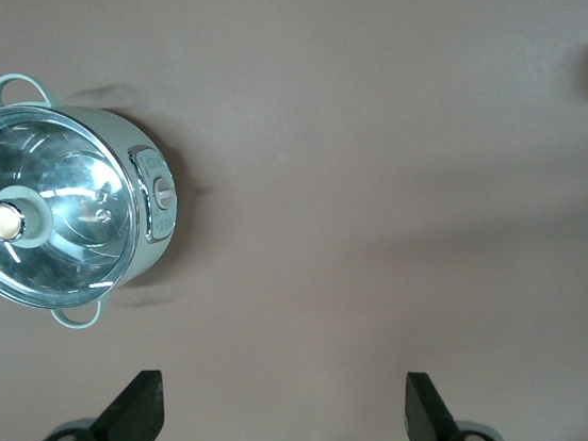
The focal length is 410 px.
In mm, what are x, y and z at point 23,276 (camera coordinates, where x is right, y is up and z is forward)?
(-346, -72, 537)

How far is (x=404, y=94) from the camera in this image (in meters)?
0.553

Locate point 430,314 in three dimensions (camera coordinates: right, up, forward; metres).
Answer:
(0.206, -0.142, 0.607)

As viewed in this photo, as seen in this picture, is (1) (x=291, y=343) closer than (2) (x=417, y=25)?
No

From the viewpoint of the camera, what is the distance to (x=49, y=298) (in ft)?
1.730

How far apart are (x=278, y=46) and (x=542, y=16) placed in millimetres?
339

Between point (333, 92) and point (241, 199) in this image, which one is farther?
point (241, 199)

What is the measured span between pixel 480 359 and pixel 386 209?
0.912ft

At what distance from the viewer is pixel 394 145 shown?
0.567 meters

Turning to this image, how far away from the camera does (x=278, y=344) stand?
2.107ft

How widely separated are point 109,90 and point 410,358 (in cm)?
59.2

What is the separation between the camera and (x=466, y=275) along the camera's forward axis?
0.590 m

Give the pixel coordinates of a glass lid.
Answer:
(62, 207)

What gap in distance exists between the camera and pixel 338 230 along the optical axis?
598 mm

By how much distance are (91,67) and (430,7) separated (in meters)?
0.465

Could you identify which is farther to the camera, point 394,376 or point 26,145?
point 394,376

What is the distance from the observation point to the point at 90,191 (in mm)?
549

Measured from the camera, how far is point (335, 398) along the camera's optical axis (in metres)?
0.650
